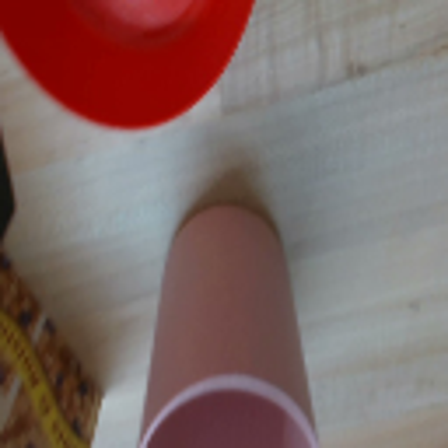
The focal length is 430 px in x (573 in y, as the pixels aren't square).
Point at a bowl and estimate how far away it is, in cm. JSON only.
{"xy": [131, 54], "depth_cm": 18.8}
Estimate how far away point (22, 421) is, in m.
0.214
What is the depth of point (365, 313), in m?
0.257
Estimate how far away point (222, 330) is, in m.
0.162
